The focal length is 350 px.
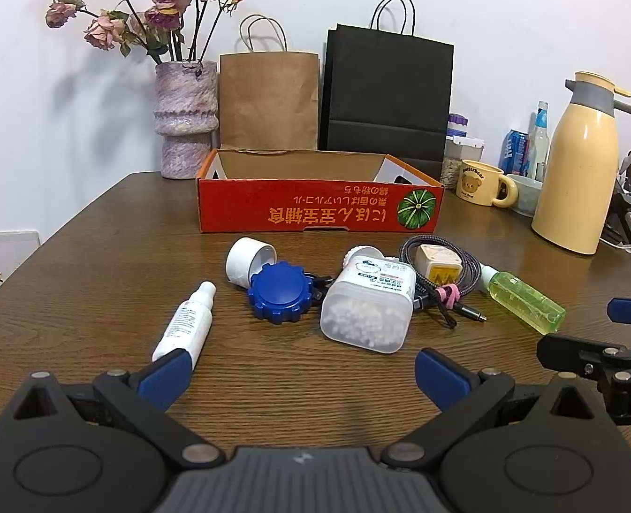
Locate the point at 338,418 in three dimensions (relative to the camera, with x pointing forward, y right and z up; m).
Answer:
(0.200, 0.015, -0.100)

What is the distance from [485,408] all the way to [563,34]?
1148 millimetres

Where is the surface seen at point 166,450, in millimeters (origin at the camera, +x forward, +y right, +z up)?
(57, -29, -38)

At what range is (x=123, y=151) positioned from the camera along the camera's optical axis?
0.721m

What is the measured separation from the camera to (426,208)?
0.470 metres

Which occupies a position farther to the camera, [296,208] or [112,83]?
[112,83]

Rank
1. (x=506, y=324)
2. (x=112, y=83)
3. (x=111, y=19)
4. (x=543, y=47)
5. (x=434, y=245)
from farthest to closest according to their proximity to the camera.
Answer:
(x=543, y=47) > (x=112, y=83) > (x=111, y=19) > (x=434, y=245) > (x=506, y=324)

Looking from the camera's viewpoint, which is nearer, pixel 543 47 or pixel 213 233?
pixel 213 233

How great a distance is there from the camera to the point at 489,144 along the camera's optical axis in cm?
81.9

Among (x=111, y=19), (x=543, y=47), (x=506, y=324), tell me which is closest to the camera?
(x=506, y=324)

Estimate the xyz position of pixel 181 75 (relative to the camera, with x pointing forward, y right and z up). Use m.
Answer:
(0.557, -0.246, 0.339)

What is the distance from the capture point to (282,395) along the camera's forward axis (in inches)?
8.40

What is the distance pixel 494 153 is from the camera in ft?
2.724

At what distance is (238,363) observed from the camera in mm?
237

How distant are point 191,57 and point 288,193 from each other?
38.0 cm

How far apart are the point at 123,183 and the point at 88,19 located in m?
0.441

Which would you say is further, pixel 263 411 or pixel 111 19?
pixel 111 19

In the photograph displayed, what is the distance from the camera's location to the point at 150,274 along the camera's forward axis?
332mm

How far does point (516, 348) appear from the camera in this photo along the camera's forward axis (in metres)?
0.266

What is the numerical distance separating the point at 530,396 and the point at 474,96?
2.892ft

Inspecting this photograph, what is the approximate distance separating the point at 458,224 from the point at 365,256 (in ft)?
1.012

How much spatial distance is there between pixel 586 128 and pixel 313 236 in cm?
48.7

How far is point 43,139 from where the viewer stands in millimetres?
662
